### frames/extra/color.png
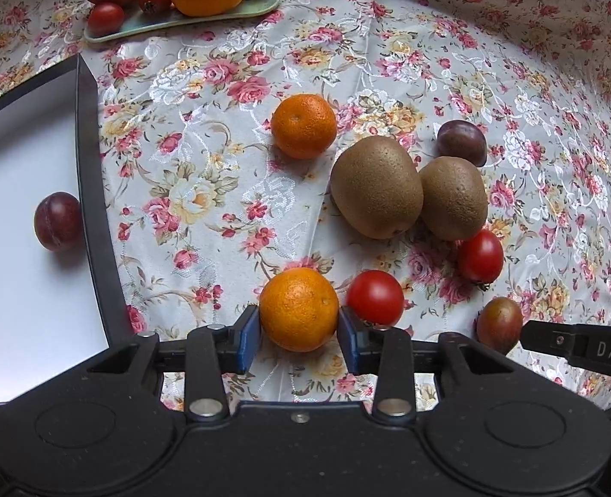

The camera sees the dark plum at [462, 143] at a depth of 19 cm.
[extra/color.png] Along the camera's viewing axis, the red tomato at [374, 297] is 16 cm out.
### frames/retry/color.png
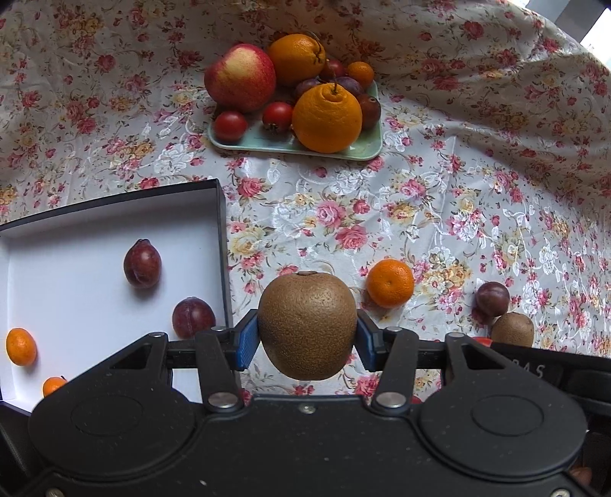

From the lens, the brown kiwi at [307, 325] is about 12 cm away.
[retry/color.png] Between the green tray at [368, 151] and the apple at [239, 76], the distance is 15 cm.
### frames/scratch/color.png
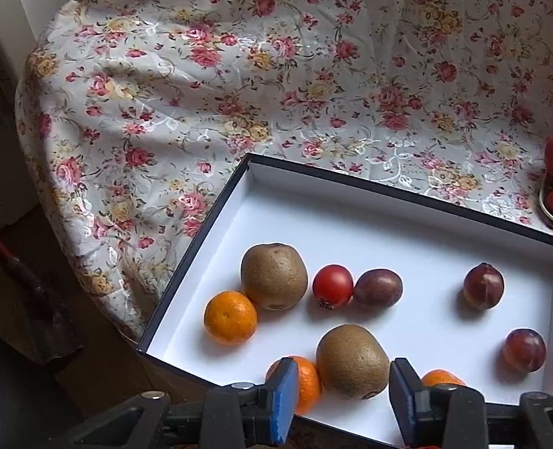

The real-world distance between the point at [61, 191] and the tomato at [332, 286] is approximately 27 cm.
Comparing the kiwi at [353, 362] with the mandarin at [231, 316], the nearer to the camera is the kiwi.
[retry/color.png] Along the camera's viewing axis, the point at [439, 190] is 28 cm out.
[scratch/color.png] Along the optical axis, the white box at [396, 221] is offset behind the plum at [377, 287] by 7 cm.
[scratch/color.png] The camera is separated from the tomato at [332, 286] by 32 cm.
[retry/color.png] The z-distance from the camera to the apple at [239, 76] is 23 cm.
